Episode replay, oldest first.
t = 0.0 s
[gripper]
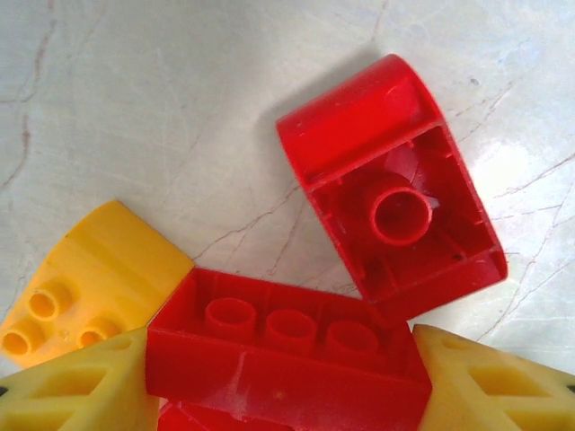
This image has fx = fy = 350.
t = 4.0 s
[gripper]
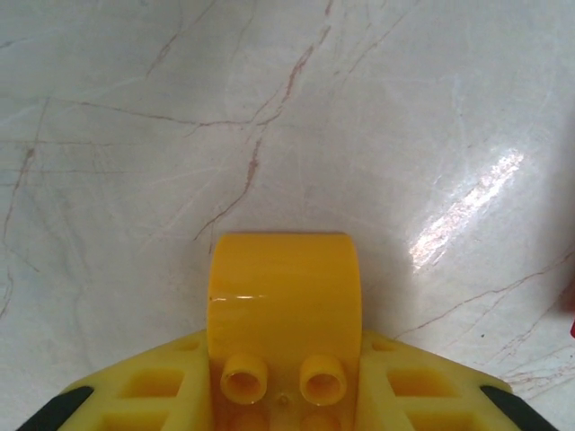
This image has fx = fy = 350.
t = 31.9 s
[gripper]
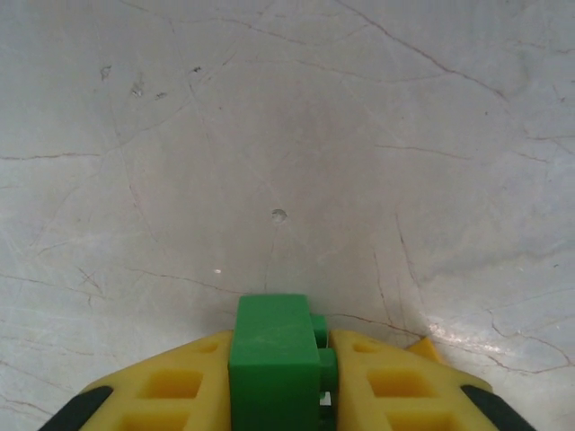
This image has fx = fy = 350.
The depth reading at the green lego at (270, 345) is 78 mm.
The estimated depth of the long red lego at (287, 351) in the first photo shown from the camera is 75 mm.
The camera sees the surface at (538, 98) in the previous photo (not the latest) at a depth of 75 mm.
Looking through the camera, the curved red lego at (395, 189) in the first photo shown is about 74 mm away.
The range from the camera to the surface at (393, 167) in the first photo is 82 mm.
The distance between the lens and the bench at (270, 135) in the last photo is 92 mm.
